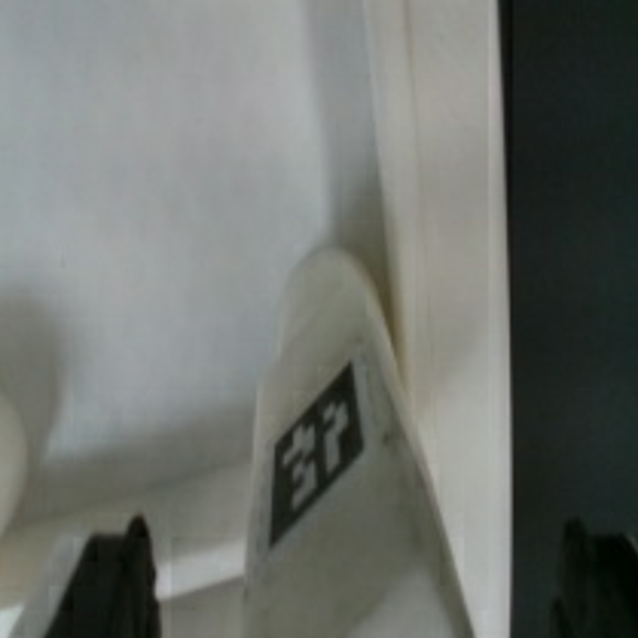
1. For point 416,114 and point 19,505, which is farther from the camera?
point 19,505
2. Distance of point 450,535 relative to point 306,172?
approximately 73 mm
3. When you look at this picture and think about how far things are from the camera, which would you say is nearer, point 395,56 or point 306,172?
point 395,56
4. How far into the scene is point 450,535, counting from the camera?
approximately 140 mm
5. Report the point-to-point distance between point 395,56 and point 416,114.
approximately 9 mm
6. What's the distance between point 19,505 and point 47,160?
approximately 66 mm
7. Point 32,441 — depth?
approximately 155 mm
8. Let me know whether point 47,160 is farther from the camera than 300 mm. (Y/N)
N
